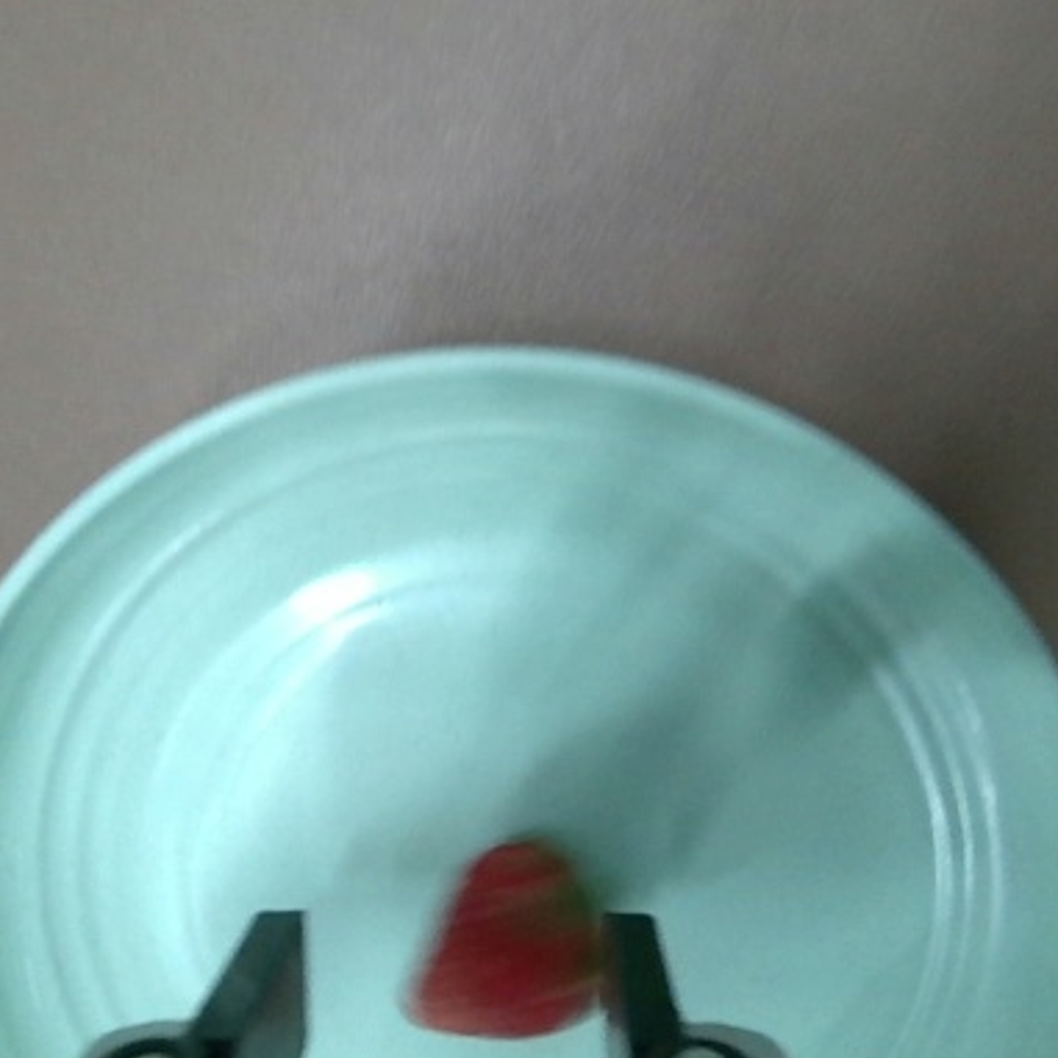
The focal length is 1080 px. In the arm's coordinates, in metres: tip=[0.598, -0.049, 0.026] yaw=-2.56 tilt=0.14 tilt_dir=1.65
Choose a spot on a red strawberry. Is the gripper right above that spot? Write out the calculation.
Red strawberry: pixel (515, 967)
Going straight down, the gripper lands at: (465, 909)
Error right in the picture: about 0.008 m
Error up in the picture: about -0.008 m
Picture right, in the arm's axes = (cos(yaw), sin(yaw)) = (cos(-2.56), sin(-2.56)) = (-0.836, -0.549)
Picture up, in the arm's axes = (-sin(yaw), cos(yaw)) = (0.549, -0.836)
Move = error right * picture right + error up * picture up = 0.008 * (-0.836, -0.549) + (-0.008) * (0.549, -0.836) = (-0.011, 0.002) m
Goal = tip + move = (0.598, -0.049) + (-0.011, 0.002) = (0.587, -0.047) m
Distance to move = sqrt((-0.011)^2 + 0.002^2) = 0.011 m
Lined up (within 0.02 m)? 0.011 < 0.02, so yes
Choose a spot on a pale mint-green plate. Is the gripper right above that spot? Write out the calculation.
Pale mint-green plate: pixel (409, 609)
Going straight down, the gripper lands at: (465, 909)
Error right in the picture: about -0.009 m
Error up in the picture: about 0.049 m
Picture right, in the arm's axes = (cos(yaw), sin(yaw)) = (cos(-2.56), sin(-2.56)) = (-0.836, -0.549)
Picture up, in the arm's axes = (-sin(yaw), cos(yaw)) = (0.549, -0.836)
Move = error right * picture right + error up * picture up = -0.009 * (-0.836, -0.549) + 0.049 * (0.549, -0.836) = (0.034, -0.036) m
Goal = tip + move = (0.598, -0.049) + (0.034, -0.036) = (0.632, -0.085) m
Distance to move = sqrt(0.034^2 + (-0.036)^2) = 0.050 m
Lined up (within 0.02 m)? 0.050 >= 0.02, so no
